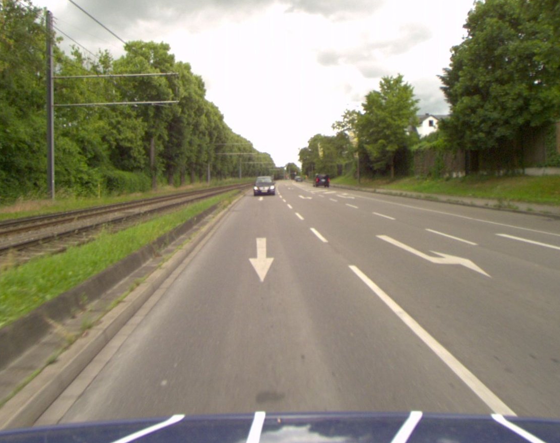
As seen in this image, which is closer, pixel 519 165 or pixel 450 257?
pixel 450 257

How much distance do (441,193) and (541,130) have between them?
757 cm

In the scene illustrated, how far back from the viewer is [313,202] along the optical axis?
2549cm

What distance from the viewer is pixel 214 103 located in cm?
7617

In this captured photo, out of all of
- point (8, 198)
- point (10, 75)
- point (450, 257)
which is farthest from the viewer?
point (8, 198)

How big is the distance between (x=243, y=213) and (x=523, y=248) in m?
12.6

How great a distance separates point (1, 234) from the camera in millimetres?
15703

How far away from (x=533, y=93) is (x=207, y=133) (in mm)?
51500

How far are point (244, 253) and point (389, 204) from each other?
14.7 metres

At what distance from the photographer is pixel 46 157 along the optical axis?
29.8 meters

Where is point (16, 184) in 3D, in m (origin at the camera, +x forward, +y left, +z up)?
(24.77, 14.57, 2.09)

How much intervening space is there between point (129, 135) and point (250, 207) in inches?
751

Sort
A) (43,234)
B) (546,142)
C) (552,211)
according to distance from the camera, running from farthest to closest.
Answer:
(546,142) > (552,211) > (43,234)

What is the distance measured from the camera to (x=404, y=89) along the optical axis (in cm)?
5239

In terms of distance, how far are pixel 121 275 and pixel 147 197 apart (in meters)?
32.8

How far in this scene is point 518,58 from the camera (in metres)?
25.5

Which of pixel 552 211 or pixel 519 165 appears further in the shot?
pixel 519 165

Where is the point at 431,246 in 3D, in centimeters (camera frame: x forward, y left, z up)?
(1004, -317, -50)

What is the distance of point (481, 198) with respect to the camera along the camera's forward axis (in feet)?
86.2

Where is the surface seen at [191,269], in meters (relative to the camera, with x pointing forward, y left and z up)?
(8.59, 1.65, -0.87)

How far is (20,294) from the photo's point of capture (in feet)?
18.3

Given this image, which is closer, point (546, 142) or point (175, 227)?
point (175, 227)

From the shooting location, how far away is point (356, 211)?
19.3 meters
